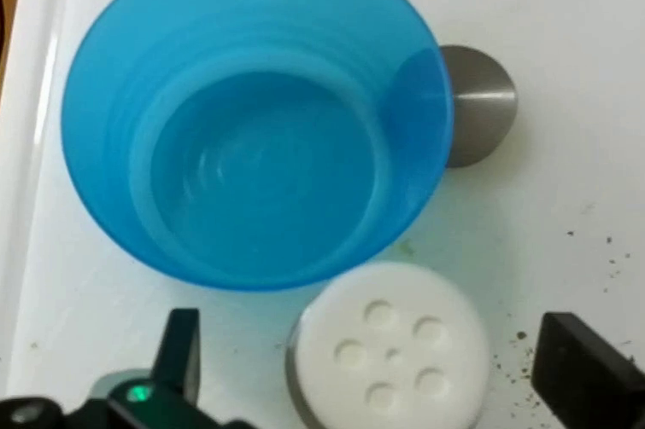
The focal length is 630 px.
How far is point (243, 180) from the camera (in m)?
0.23
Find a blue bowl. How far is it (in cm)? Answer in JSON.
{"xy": [256, 106], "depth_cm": 23.8}
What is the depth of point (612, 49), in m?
0.24
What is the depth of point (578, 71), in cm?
24.0
